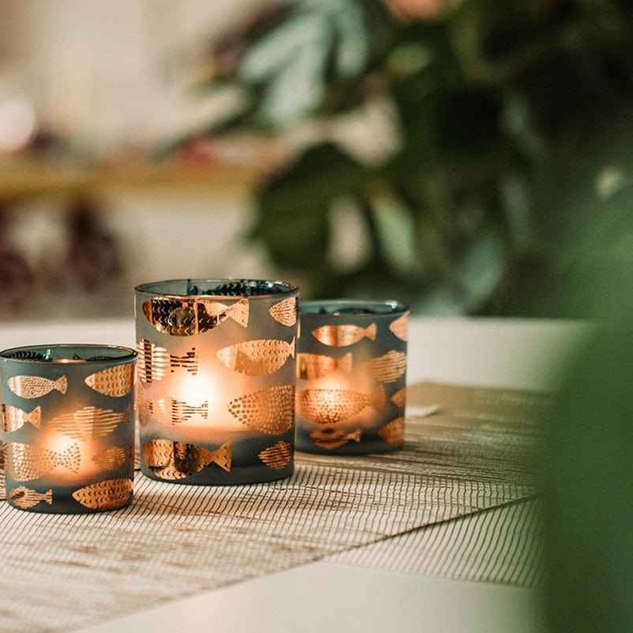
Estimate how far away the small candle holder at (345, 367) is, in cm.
182.4
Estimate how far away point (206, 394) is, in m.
1.76
